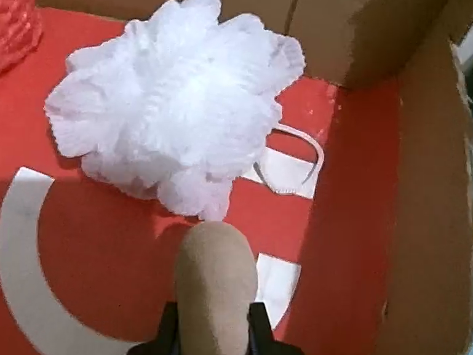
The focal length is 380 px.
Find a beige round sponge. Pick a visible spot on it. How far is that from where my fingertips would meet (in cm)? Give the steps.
Where the fingertips would meet: pixel (216, 323), depth ~ 12.9 cm
Beige round sponge: pixel (213, 268), depth ~ 11.0 cm
Forward = object depth - fingertip depth = 11.0 - 12.9 = -1.9 cm
Right of the fingertips ~ -0.1 cm
Down from the fingertips ~ -2.2 cm
Distance = sqrt(forward**2 + right**2 + down**2) = sqrt((-1.9)**2 + (-0.1)**2 + (-2.2)**2) = 2.9 cm
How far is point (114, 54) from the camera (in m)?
0.126
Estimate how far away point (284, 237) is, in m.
0.165
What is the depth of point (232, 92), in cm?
12.0
